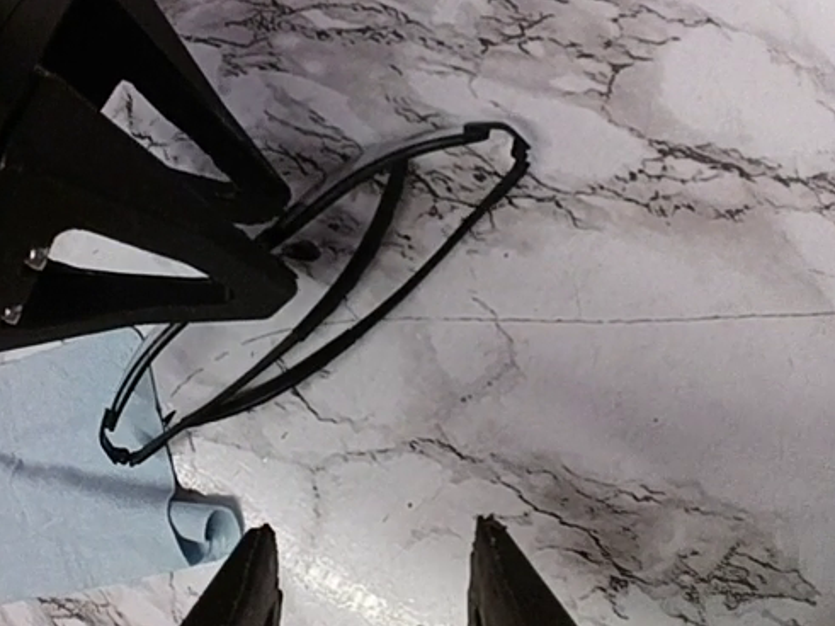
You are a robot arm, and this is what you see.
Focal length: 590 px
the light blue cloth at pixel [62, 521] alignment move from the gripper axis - 4.2 inches to the left, 2.7 inches down
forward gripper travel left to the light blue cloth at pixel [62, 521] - 2.1 inches
